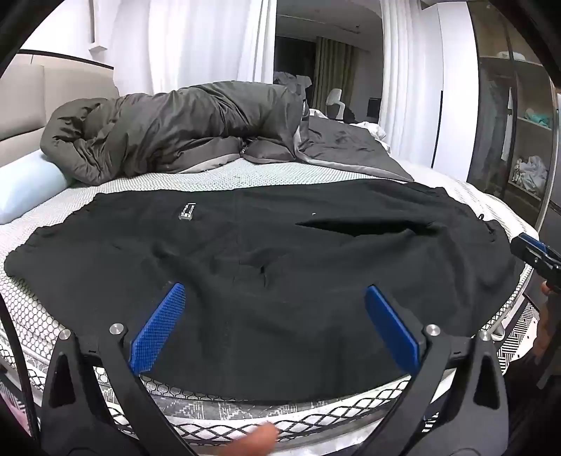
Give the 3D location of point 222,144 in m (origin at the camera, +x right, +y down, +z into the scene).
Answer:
(-0.209, -0.318, 0.787)

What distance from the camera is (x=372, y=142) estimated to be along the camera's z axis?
1.097 meters

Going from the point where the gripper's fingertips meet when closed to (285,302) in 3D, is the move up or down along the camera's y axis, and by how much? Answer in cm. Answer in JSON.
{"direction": "down", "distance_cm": 4.1}

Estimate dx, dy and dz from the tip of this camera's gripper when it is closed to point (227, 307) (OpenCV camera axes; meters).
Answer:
(-0.046, 0.045, 0.063)

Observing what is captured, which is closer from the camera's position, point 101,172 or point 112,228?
point 112,228

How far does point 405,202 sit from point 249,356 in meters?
0.423

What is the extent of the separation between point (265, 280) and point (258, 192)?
0.279 metres

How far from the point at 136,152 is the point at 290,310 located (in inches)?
27.48

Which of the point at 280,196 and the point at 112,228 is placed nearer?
the point at 112,228

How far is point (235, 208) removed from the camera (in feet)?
1.286

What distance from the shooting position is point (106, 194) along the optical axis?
0.452 meters

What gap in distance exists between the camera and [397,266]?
0.833 feet

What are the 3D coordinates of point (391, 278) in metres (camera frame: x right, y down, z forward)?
(0.147, 0.067, 0.236)

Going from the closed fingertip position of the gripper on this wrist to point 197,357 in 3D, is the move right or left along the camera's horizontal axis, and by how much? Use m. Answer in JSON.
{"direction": "left", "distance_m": 0.066}

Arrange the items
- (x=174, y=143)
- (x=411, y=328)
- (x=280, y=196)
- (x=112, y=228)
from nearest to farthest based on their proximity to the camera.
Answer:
(x=411, y=328) < (x=112, y=228) < (x=280, y=196) < (x=174, y=143)

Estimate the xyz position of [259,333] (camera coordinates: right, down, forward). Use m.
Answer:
(-0.013, 0.094, 0.168)

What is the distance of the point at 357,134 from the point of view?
3.710ft

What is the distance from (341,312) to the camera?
0.190 meters

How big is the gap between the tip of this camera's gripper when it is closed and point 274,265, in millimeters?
120

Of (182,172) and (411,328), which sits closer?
(411,328)

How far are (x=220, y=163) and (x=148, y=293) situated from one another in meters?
0.636

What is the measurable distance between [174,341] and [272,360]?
91 mm

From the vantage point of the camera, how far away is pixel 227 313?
188 mm

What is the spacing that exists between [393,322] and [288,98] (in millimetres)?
993

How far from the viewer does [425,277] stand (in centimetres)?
22.8

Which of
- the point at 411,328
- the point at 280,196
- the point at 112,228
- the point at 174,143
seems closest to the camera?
the point at 411,328

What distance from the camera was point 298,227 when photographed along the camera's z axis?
13.05 inches
